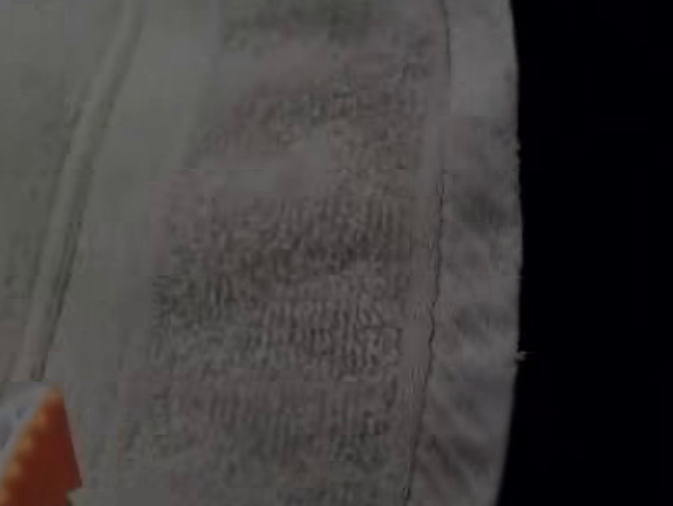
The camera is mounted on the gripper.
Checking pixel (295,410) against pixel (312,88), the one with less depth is pixel (295,410).
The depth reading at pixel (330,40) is 169 millimetres.
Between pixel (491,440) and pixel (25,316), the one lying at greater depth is pixel (25,316).
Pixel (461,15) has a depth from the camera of 163 millimetres.
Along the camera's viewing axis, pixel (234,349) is 147 millimetres out.
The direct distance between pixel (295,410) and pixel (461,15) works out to 78 millimetres.
